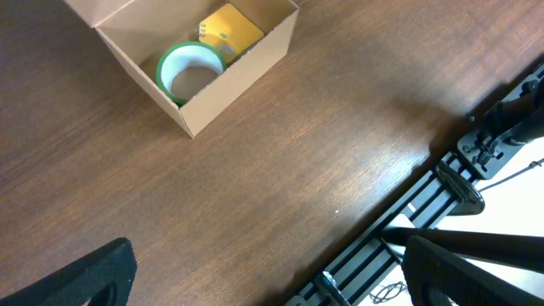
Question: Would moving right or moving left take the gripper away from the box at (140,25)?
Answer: Right

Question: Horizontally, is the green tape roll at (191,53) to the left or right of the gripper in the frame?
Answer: Left

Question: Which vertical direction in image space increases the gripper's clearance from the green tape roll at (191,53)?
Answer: Down

